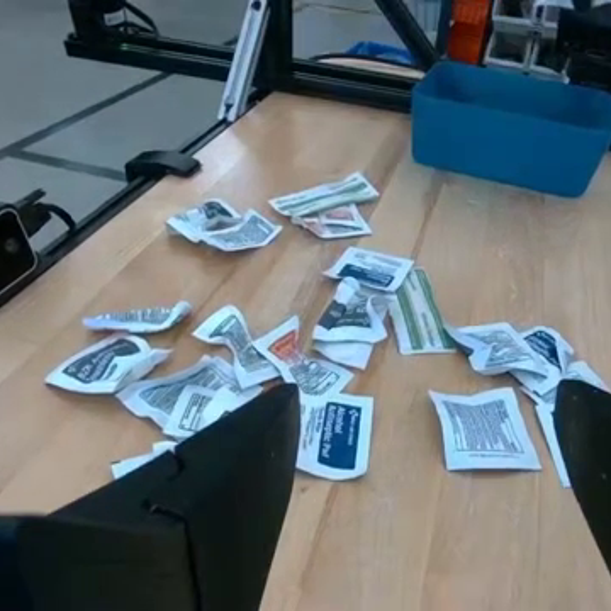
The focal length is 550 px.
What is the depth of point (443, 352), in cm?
33.3
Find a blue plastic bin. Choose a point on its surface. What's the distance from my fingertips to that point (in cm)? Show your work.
Where the fingertips would meet: at (426, 400), depth ≈ 10.9 cm
Blue plastic bin: at (508, 128), depth ≈ 48.4 cm
Ahead = object depth - fingertip depth = 48.4 - 10.9 = 37.5 cm
Right of the fingertips ≈ 10.9 cm
Down from the fingertips ≈ -17.6 cm
Straight-line distance = √(ahead² + right² + down²) = √(37.5² + 10.9² + (-17.6)²) = 42.8 cm
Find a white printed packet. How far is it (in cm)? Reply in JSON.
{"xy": [338, 416], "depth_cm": 28.6}
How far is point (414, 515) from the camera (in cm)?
24.8
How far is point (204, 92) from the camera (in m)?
2.791
